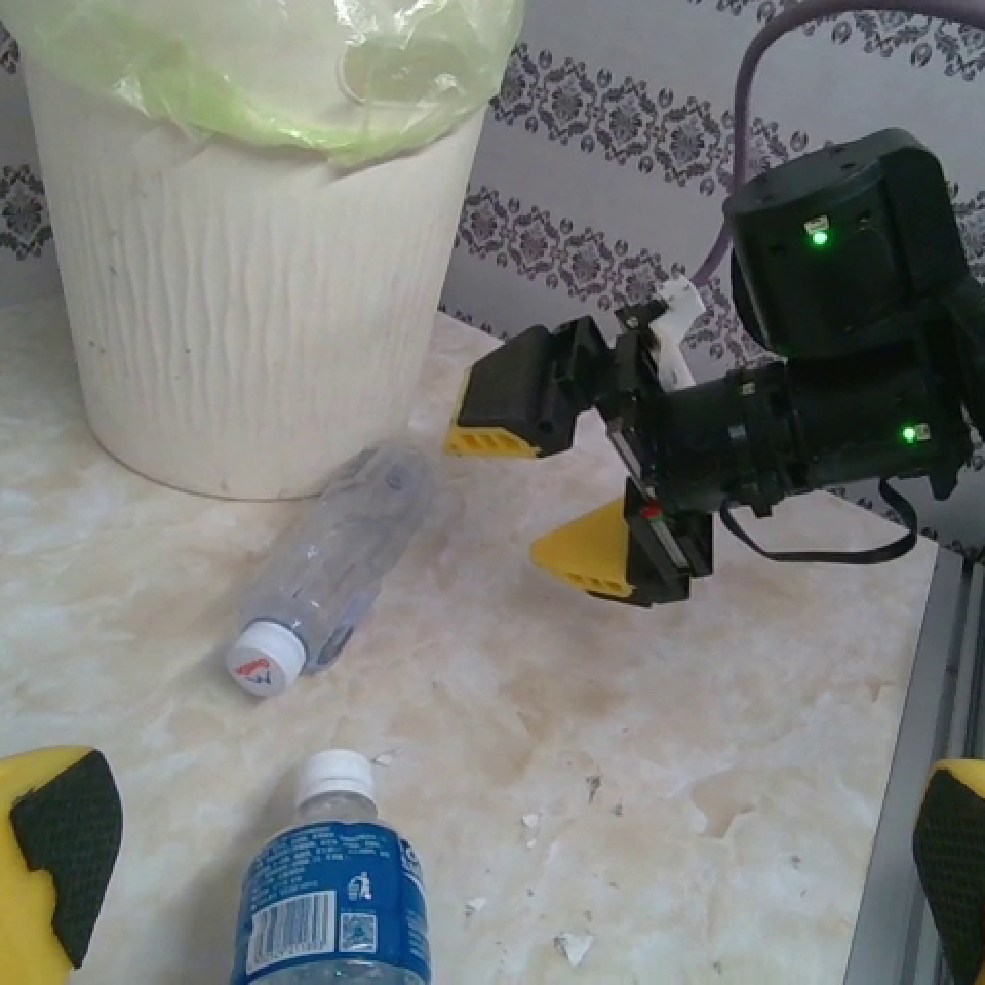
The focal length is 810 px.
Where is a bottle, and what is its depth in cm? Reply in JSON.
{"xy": [333, 908], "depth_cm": 25.4}
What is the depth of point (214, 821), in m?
0.334
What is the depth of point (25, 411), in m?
0.528
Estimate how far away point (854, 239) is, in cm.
25.9
